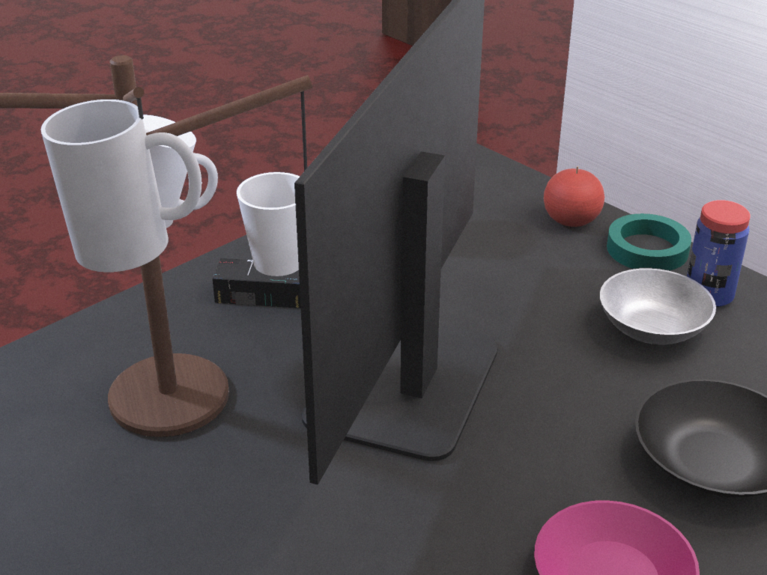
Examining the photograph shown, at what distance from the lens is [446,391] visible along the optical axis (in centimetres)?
121.3

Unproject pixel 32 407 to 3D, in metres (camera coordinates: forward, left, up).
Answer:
(1.206, 0.382, -0.131)

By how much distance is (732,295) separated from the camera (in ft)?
4.441

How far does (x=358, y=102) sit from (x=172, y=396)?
2458mm

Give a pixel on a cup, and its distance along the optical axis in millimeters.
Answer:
(270, 223), 1082 millimeters

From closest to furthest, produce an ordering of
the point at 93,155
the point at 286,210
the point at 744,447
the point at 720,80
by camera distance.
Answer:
the point at 93,155 → the point at 286,210 → the point at 744,447 → the point at 720,80

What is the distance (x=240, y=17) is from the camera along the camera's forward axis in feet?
13.596

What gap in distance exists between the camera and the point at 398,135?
1020 millimetres

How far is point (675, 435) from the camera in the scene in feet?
3.820

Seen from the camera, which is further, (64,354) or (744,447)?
(64,354)

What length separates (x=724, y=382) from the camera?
3.888 ft

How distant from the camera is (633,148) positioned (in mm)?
1843

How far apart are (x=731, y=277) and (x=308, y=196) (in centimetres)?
69.0

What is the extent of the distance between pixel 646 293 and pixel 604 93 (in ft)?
1.931

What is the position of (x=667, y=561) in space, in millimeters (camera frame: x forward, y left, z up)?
(1016, -261, -251)

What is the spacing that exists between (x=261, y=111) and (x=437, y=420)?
2.457m

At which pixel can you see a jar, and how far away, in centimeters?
(719,248), 130.5 centimeters

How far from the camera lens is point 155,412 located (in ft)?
3.864

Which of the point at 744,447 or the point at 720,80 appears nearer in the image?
the point at 744,447
